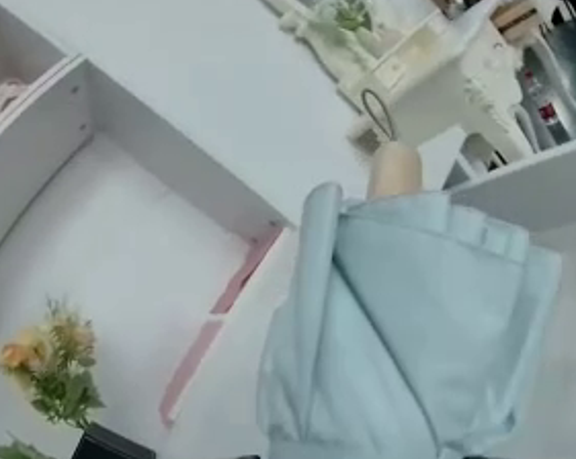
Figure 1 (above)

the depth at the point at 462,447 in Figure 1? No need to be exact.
Around 67 mm
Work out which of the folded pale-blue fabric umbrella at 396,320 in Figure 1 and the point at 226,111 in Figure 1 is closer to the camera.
The folded pale-blue fabric umbrella at 396,320 in Figure 1
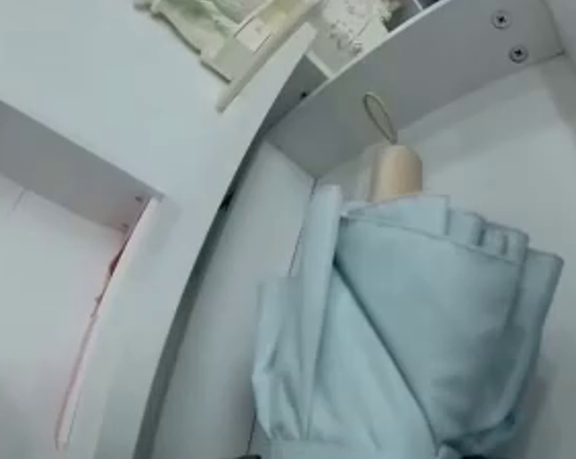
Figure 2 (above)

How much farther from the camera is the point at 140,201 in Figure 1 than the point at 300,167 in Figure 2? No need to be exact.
357 mm
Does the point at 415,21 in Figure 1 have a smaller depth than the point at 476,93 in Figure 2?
No
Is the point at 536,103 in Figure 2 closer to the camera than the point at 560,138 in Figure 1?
Yes
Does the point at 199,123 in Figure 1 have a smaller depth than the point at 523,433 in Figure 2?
No
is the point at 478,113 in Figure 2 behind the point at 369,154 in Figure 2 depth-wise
No
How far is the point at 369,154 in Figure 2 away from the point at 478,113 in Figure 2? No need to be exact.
Around 118 mm
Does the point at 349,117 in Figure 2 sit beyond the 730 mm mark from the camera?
No
